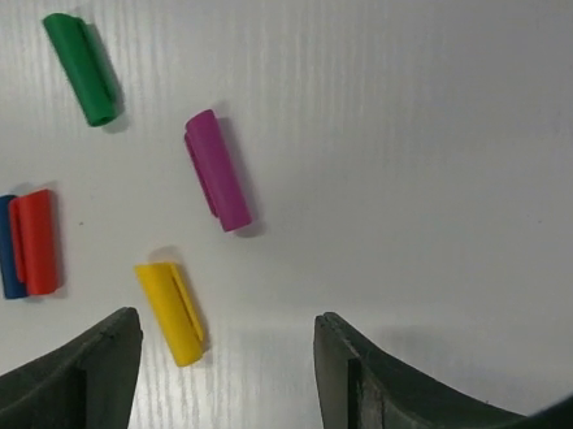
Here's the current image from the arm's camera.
Query: Please work out how wide the purple cap near column 203, row 135 is. Report lengths in mm.
Result: Around 12 mm across.
Query: The yellow cap near column 160, row 278 width (mm)?
Result: 14 mm or so.
Query: For my lab report, what is the width of the green cap near column 76, row 44 (mm)?
Result: Best guess: 16 mm.
Query: Camera distance of the yellow cap near column 160, row 278 (mm)?
Result: Looks like 188 mm.
Query: What is the distance between the camera and the green cap near column 76, row 44 (mm)?
Result: 183 mm or so.
Query: How long is the yellow cap near column 160, row 278 (mm)?
Result: Around 39 mm, longest side.
